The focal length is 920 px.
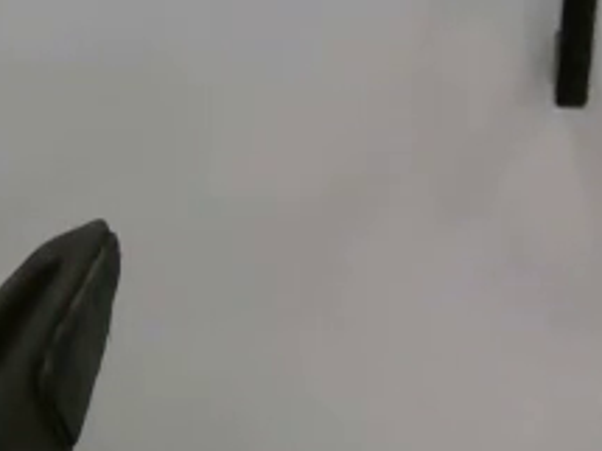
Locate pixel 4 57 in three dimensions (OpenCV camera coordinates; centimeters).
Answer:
(-11.0, -6.3, 36.3)

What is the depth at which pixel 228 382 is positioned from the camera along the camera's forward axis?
0.431 m

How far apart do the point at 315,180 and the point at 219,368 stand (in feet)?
0.388

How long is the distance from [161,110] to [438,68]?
4.29 inches

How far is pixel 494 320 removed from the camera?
0.366 m

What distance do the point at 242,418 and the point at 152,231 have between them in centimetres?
10.8

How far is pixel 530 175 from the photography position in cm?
32.4

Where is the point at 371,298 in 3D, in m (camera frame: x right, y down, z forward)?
(0.030, 0.030, 0.378)

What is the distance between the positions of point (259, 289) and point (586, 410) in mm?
150

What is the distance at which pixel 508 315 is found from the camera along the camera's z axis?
363mm

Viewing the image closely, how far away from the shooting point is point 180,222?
1.273ft

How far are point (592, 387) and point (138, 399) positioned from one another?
218 mm

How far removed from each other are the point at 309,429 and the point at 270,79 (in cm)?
17.9

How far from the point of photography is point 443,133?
1.075 feet

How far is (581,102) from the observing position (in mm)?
281

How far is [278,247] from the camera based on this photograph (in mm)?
380

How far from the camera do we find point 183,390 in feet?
1.456

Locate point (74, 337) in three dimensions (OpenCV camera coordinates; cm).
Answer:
(-2.6, 1.3, 10.9)
